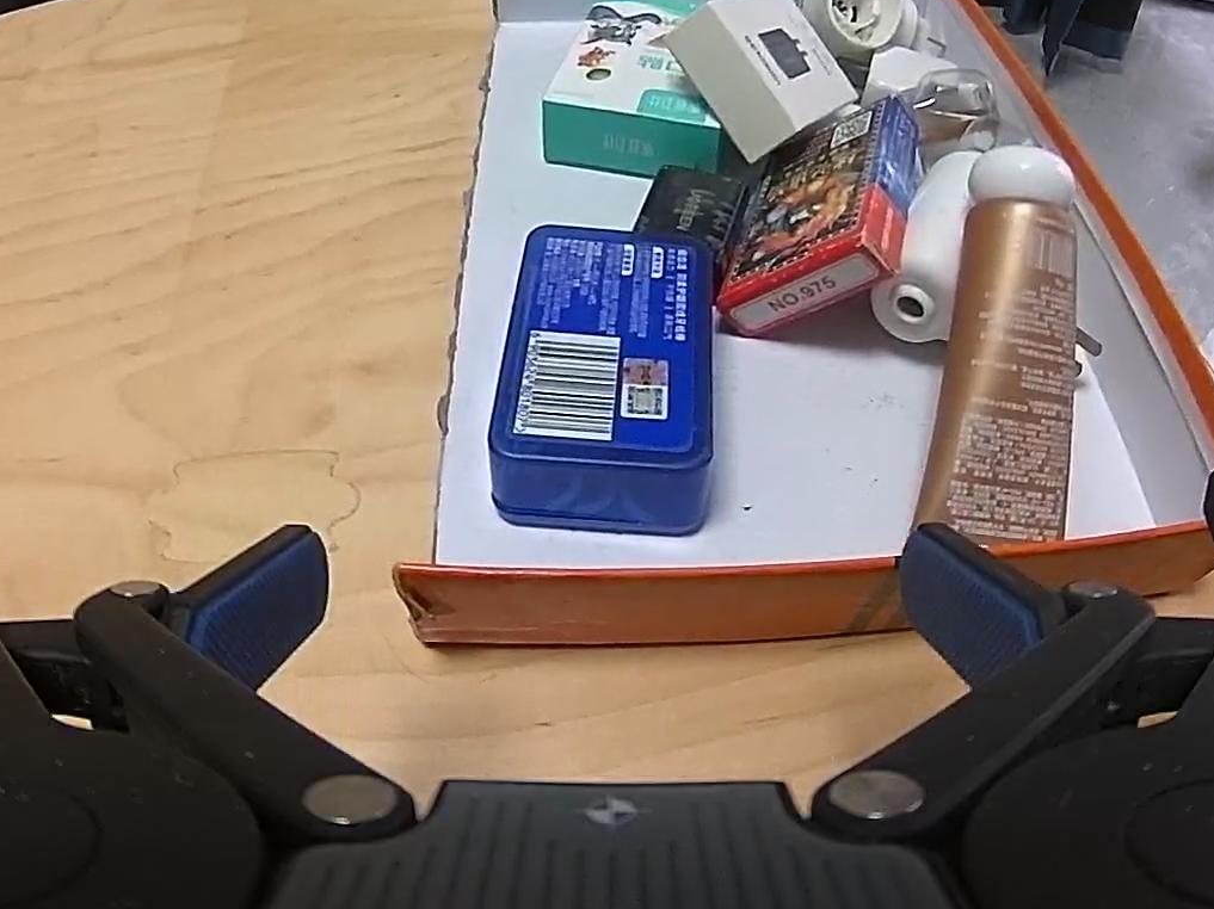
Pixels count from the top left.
Depth of the matt white cardboard box from the viewer?
A) 305 millimetres
B) 610 millimetres
C) 1220 millimetres
A

For a two-finger grasp, how wide is the glossy blue tin?
A) 57 millimetres
B) 33 millimetres
C) 19 millimetres
A

Tell me the distance from the camera to the glossy blue tin.
A) 237 millimetres
B) 444 millimetres
A

For my depth test, please say which of the tabletop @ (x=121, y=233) and the orange cardboard tray is the farther object.
A) the tabletop
B) the orange cardboard tray
A

Where along the depth axis is the shiny copper-toned plastic bottle, counting from the camera?
A) 363 millimetres
B) 227 millimetres
B

